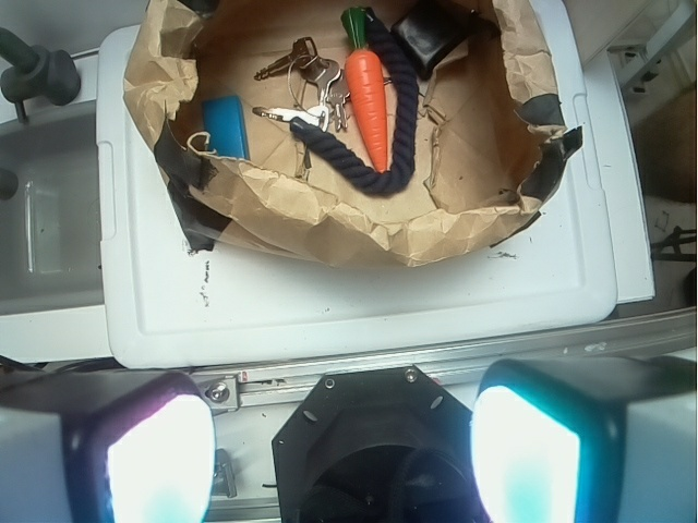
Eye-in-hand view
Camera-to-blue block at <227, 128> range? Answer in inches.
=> 11.0 in.
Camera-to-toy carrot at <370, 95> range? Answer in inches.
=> 10.6 in.
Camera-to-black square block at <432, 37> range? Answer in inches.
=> 10.5 in.
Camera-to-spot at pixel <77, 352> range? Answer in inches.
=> 11.4 in.
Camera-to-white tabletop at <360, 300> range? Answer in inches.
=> 11.2 in.
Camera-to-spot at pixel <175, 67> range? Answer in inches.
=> 7.7 in.
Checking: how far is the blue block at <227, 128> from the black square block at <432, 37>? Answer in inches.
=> 6.8 in.
